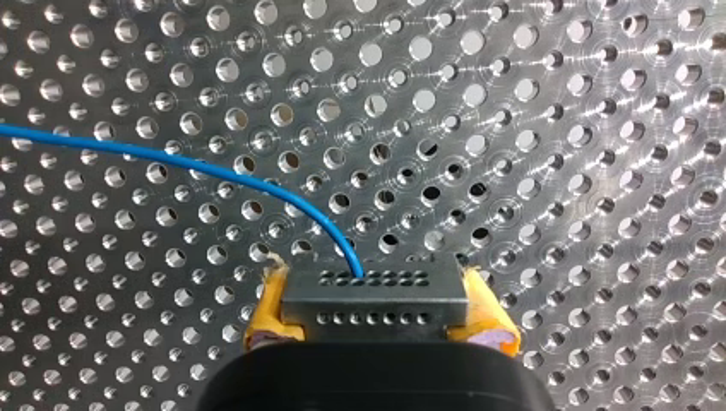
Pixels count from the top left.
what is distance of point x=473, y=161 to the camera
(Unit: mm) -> 215 mm.
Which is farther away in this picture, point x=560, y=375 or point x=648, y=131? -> Point x=560, y=375.
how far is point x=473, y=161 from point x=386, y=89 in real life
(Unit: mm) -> 47 mm.
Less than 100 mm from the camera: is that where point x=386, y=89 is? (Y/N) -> N.
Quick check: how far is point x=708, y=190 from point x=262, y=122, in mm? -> 185 mm.
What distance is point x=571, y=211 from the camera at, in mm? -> 217 mm.
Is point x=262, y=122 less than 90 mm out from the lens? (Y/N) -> N.
